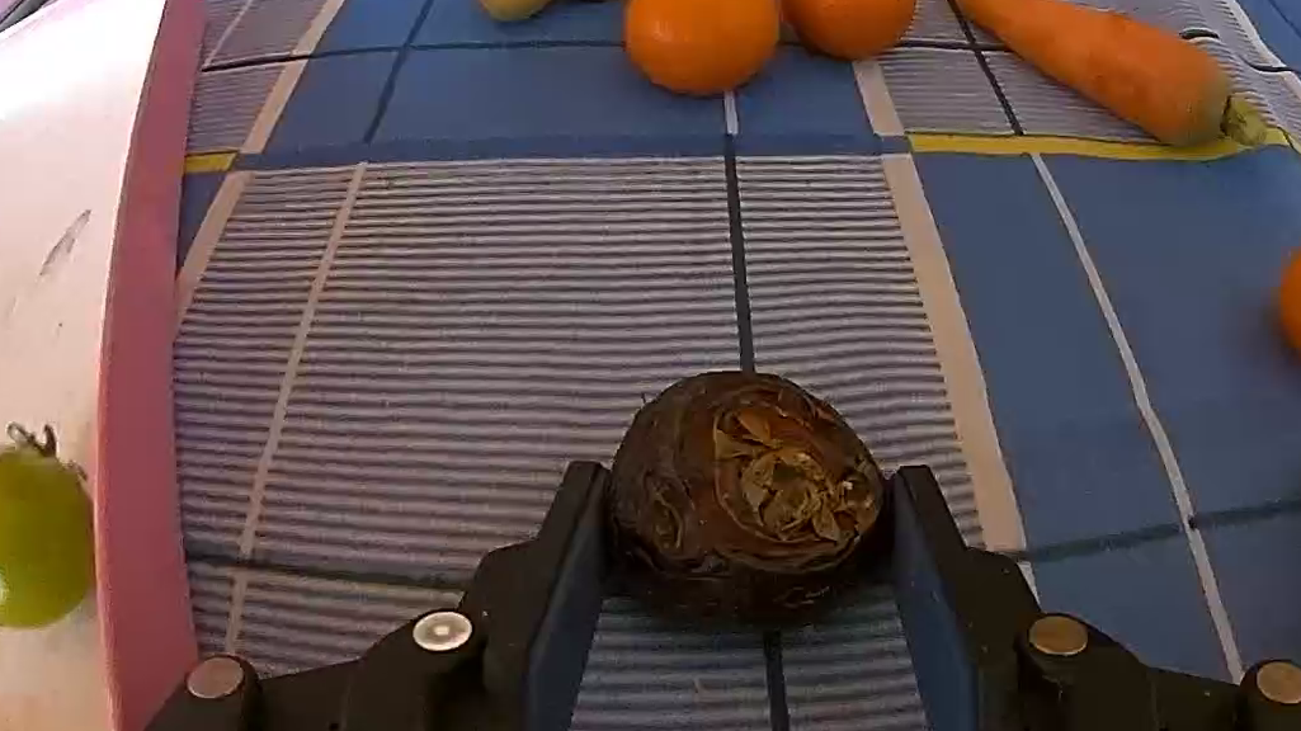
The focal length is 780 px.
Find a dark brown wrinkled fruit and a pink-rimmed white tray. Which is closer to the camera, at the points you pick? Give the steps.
Dark brown wrinkled fruit: at (748, 512), depth ≈ 10.4 cm
Pink-rimmed white tray: at (145, 204), depth ≈ 13.5 cm
Depths: 10.4 < 13.5
Closer: dark brown wrinkled fruit
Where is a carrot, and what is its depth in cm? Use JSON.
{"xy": [1097, 55], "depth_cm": 19.8}
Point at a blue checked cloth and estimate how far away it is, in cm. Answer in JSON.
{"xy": [526, 281], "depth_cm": 15.7}
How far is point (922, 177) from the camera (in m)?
0.18
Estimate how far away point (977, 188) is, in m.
0.18
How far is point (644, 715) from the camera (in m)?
0.10
